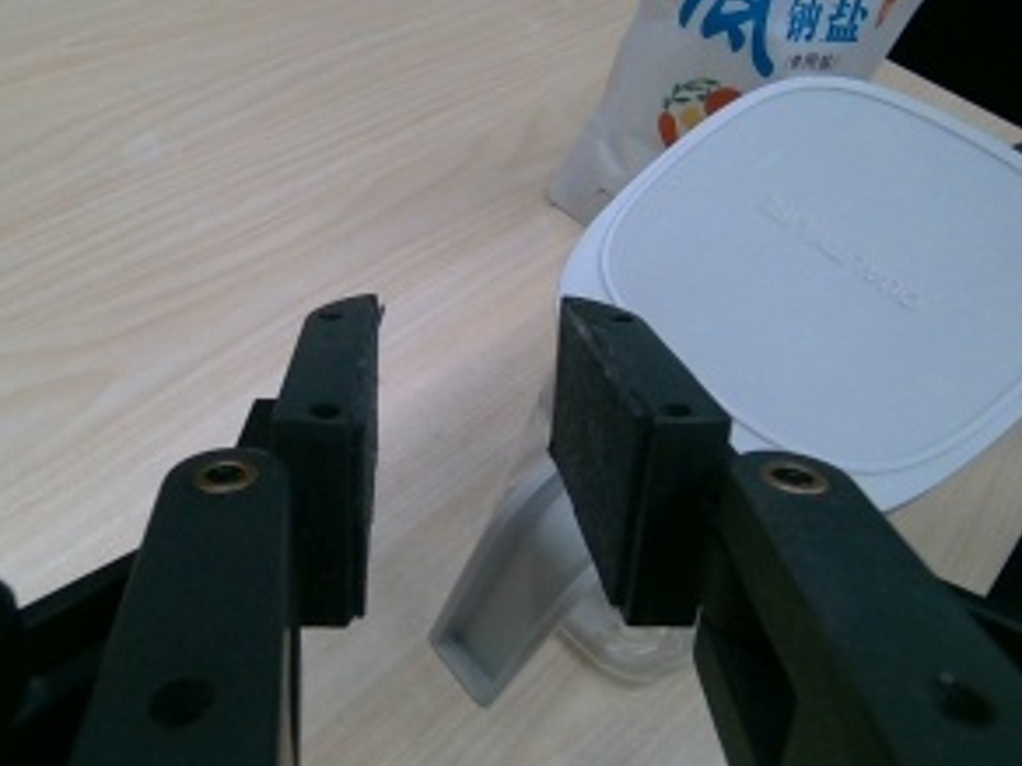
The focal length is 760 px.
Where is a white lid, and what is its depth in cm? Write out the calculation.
Location: (869, 271)
Opposite edges: (695, 134), (1018, 419)
Span in pixels = sqrt((1018 - 695)^2 + (419 - 134)^2) = 431 px
Actual span ≈ 7.4 cm
Distance = focal length * actual span / span in pixels = 760 * 7.4 / 431 = 13.0 cm
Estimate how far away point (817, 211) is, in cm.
14.1
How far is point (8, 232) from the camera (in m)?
0.285
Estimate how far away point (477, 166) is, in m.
0.351
